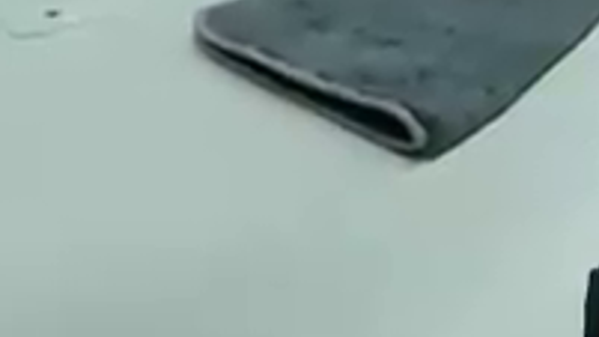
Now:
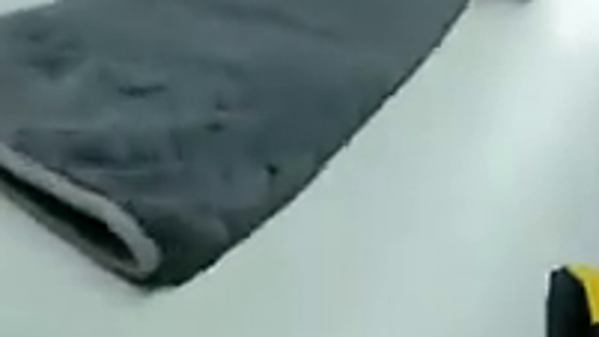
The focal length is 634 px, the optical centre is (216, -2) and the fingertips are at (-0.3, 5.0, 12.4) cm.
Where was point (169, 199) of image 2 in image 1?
[429, 104]
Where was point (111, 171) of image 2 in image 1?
[385, 87]
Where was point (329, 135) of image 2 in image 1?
[523, 75]
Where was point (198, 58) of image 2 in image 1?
[421, 23]
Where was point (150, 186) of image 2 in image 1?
[414, 96]
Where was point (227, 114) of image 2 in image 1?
[449, 59]
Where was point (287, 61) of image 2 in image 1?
[486, 27]
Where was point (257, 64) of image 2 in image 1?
[464, 28]
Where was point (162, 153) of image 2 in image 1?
[409, 79]
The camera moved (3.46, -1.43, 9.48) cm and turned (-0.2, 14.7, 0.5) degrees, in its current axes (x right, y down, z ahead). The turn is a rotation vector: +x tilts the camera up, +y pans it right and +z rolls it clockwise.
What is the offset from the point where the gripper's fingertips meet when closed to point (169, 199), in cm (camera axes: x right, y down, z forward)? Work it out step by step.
Same point in image 1: (429, 104)
Lens distortion: small
Corrected for the turn = (429, 104) rotated by (0.2, -14.7, -0.5) degrees = (260, 95)
Parallax in y = 95 − 199 = -104 px
Pixels from centre = 95 − (-2) = 97 px
Depth = (focal length × move down − pixels from centre × move ahead) / parallax = (634 × (-1.43) − 97 × 9.48) / (-104) = (-906.62 − 919.56) / (-104) = -1826.18 / (-104) = 17.6 cm
Right of the camera ≈ -1.3 cm
Down from the camera ≈ 5.8 cm
From the fingertips = (right, down, depth) − fingertips = (-1.3, 5.8, 17.6) − (-0.3, 5.0, 12.4) = (-1.0, 0.8, 5.2) cm
Between the fingers? no
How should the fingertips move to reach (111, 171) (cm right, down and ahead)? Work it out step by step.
Same point in image 1: (385, 87)
Lens distortion: too large to triangulate
Estimated depth ≈ 18.3 cm
Right of the camera ≈ -3.1 cm
Down from the camera ≈ 5.2 cm
From the fingertips = (right, down, depth) − fingertips = (-3.1, 5.2, 18.3) − (-0.3, 5.0, 12.4) = (-2.8, 0.2, 5.9) cm
Between the fingers? no
